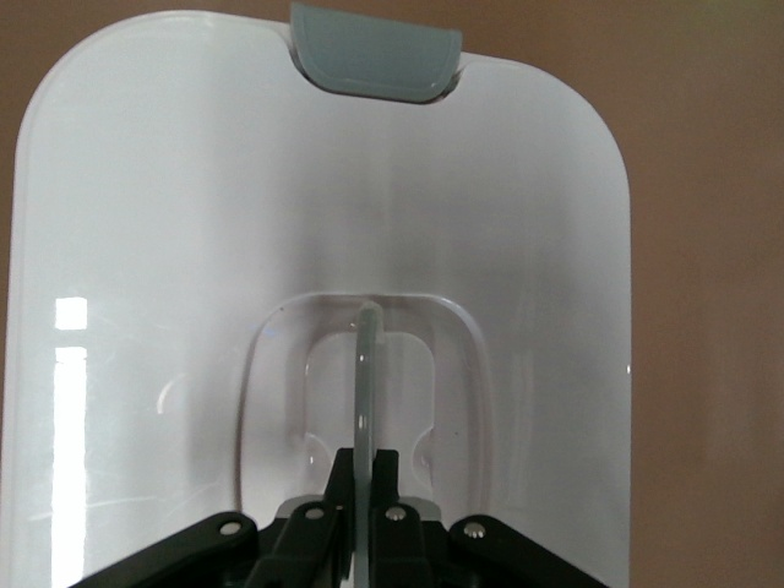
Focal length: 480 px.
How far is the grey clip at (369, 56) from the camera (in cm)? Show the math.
Actual size ≈ 6.9 cm
Opposite edges: (295, 43), (455, 72)
Apparent size = √((455 - 295)² + (72 - 43)²) = 163 px
Distance = focal length × actual size / apparent size = 480 × 6.9 / 163 = 20.3 cm
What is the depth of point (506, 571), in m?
0.10
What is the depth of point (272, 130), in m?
0.19
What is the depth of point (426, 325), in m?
0.21
